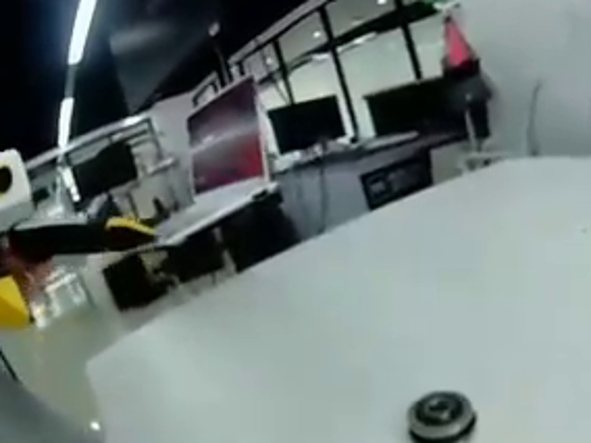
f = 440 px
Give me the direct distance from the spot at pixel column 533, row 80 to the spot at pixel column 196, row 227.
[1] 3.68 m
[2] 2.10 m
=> [2] 2.10 m
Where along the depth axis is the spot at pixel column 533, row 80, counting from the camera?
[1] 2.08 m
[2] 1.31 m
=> [1] 2.08 m
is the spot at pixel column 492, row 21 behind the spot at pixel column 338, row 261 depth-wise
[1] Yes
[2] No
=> [1] Yes
